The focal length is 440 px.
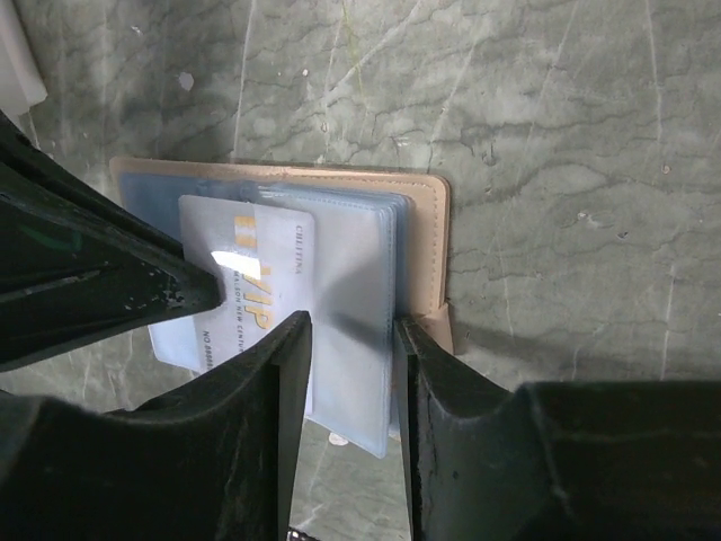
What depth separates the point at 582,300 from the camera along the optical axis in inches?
5.01

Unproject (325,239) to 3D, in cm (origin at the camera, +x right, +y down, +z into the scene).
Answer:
(-1.4, -0.9, 14.3)

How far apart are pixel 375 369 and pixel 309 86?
0.097 meters

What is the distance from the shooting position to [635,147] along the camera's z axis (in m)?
0.109

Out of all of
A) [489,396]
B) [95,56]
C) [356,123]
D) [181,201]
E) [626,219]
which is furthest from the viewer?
[95,56]

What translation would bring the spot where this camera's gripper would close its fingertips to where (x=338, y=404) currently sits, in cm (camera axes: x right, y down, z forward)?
(-0.8, 3.4, 1.5)

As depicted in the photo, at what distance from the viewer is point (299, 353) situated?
0.119 meters

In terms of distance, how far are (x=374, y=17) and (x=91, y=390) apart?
296 millimetres

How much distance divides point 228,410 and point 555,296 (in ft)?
0.329

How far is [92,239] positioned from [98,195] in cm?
1.9

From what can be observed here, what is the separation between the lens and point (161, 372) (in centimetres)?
24.6

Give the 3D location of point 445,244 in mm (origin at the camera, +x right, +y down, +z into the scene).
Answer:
(24, -7, 140)

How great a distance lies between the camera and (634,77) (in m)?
0.105

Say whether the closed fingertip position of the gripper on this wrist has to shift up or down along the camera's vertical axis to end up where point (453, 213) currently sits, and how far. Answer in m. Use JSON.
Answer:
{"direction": "up", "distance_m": 0.033}

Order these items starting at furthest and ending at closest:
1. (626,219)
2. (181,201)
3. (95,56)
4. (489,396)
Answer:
(95,56) → (181,201) → (626,219) → (489,396)

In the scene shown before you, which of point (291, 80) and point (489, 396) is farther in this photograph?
point (291, 80)

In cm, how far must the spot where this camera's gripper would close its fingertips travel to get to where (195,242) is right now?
7.1

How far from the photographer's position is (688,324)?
0.117m

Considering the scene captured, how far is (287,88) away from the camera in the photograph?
149mm

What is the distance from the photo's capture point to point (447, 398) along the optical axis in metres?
0.075

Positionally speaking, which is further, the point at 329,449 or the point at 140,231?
the point at 329,449

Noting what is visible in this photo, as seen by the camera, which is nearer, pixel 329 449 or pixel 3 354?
pixel 3 354

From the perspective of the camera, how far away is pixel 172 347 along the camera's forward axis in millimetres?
207

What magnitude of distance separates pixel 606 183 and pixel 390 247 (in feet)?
0.199

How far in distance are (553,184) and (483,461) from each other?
0.097 metres

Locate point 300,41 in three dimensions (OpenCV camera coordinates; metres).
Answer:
(-0.022, -0.073, 0.142)

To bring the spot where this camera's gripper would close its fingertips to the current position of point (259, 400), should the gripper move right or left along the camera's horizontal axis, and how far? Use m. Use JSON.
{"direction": "left", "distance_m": 0.017}
